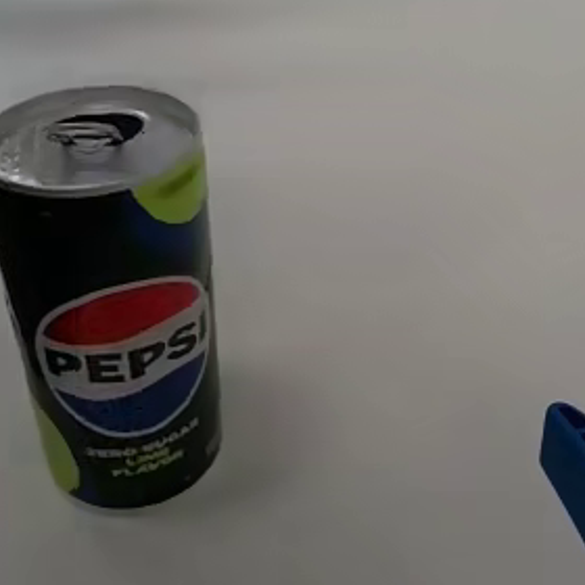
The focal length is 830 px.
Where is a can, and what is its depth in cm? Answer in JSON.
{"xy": [101, 237], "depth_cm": 17.2}
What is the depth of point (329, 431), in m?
0.244
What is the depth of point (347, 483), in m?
0.227
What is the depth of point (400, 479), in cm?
22.8
